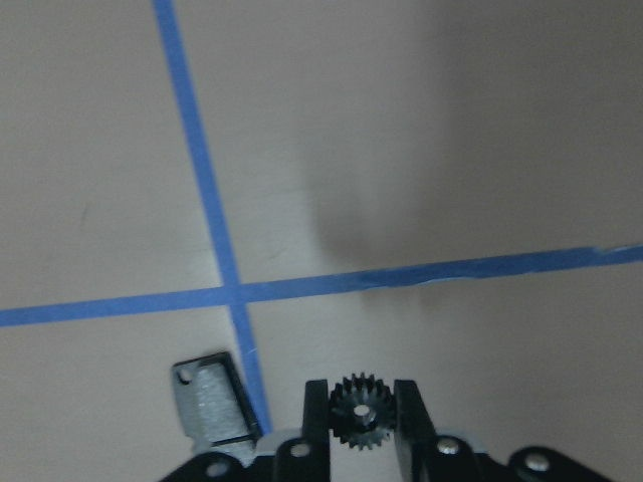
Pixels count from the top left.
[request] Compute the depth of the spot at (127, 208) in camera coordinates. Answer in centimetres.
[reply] 24.1 centimetres.
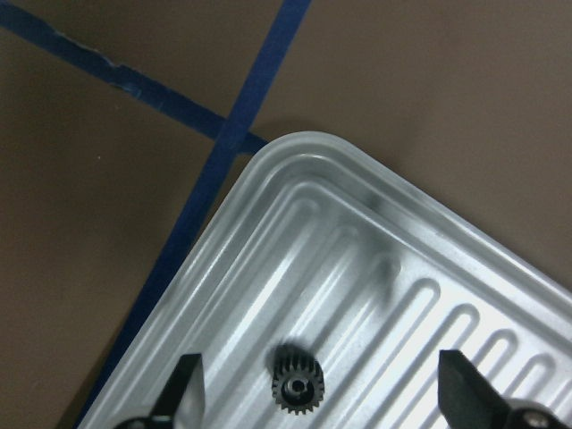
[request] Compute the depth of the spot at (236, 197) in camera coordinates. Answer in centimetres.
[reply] 16.2 centimetres.
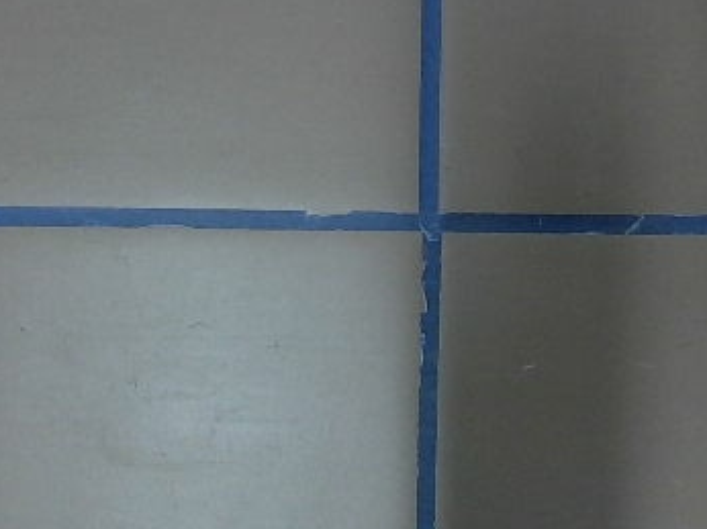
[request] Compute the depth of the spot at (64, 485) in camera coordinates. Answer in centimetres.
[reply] 50.5 centimetres.
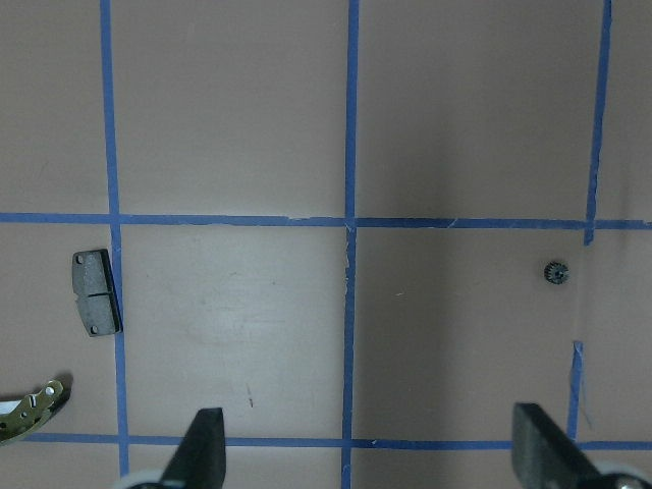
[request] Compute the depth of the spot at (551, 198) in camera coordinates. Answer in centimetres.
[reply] 47.7 centimetres.
